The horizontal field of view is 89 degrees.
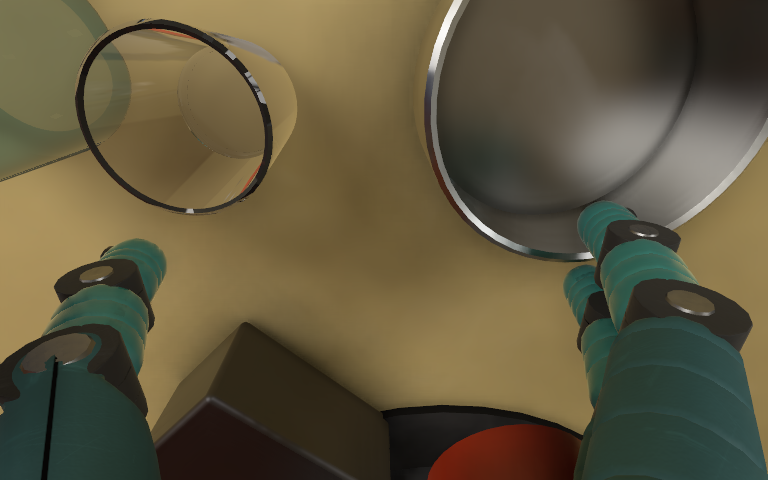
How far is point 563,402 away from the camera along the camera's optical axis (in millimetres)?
218

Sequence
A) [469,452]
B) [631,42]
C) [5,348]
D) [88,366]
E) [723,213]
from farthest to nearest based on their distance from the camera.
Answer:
[5,348] → [723,213] → [631,42] → [469,452] → [88,366]

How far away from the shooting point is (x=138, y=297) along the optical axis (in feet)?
0.331

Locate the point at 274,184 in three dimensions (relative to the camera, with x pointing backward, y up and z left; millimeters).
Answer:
(-159, 23, 45)

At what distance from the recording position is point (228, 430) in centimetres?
15.4

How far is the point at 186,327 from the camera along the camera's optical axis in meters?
0.191

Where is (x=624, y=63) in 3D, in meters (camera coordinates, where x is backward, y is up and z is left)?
(-0.137, 0.062, -0.085)

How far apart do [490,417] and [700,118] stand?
0.556ft

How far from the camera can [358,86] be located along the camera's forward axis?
143mm

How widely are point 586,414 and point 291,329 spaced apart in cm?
17.4

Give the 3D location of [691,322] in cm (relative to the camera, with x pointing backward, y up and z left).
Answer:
(-6.4, -1.4, -5.1)

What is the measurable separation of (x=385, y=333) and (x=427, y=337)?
0.021 meters

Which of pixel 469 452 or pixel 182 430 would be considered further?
pixel 182 430

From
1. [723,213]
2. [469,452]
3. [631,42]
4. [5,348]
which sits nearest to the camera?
[469,452]

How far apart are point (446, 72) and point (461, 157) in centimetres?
3.1

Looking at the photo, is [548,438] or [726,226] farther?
[726,226]

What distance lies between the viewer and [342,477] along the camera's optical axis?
16.9cm

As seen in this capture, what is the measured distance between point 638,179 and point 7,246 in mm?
266

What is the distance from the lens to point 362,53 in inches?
5.43

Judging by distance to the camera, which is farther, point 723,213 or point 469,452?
point 723,213

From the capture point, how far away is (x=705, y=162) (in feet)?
0.425

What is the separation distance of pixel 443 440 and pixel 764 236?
185 millimetres

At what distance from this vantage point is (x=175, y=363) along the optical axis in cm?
20.1
